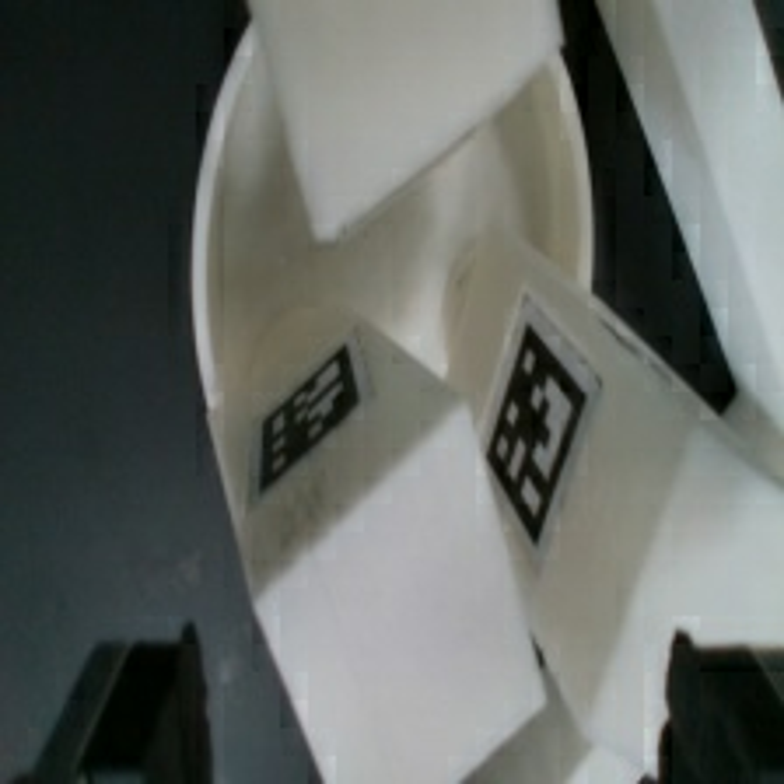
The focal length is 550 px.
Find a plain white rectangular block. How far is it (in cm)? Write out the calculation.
Location: (386, 593)
Endpoints: (251, 580), (498, 514)
Span in pixels = sqrt((498 - 251)^2 + (580 - 514)^2) = 256 px
True span ≈ 3.6 cm
Depth = focal length * true span / span in pixels = 550 * 3.6 / 256 = 7.7 cm
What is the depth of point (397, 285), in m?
0.160
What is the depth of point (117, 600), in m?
0.177
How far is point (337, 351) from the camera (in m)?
0.114
